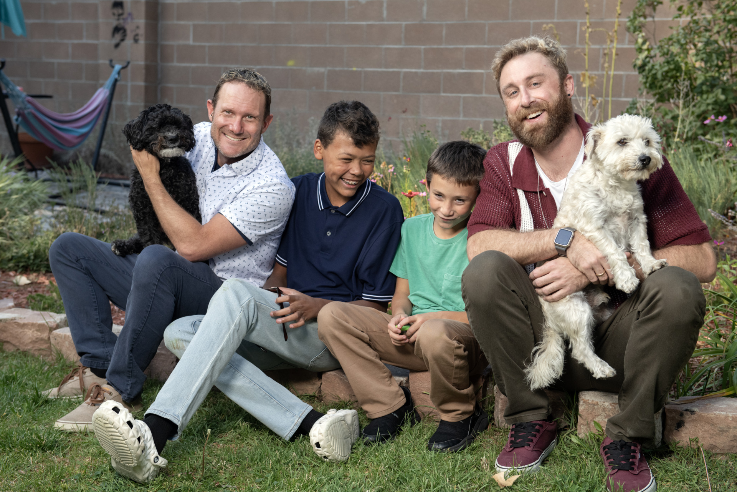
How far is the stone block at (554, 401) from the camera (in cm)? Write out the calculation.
Endpoints: (494, 406), (565, 408)
True size ≈ 29.8 cm
Size in pixels = √((565 − 494)² + (408 − 406)²) = 71 px
Focal length ≈ 610 px
Distance = focal length × true size / size in pixels = 610 × 29.8 / 71 = 256.0 cm
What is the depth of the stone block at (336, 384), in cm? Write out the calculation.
Endpoints: (320, 393), (354, 393)
True size ≈ 15.9 cm
Size in pixels = 354 − 320 = 34 px
Distance = focal length × true size / size in pixels = 610 × 15.9 / 34 = 285.3 cm
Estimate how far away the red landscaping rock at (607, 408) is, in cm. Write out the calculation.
Endpoints: (578, 412), (662, 425)
True size ≈ 32.8 cm
Size in pixels = √((662 − 578)² + (425 − 412)²) = 85 px
Distance = focal length × true size / size in pixels = 610 × 32.8 / 85 = 235.4 cm
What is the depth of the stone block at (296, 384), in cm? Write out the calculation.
Endpoints: (264, 372), (321, 373)
True size ≈ 27.7 cm
Size in pixels = √((321 − 264)² + (373 − 372)²) = 57 px
Distance = focal length × true size / size in pixels = 610 × 27.7 / 57 = 296.4 cm
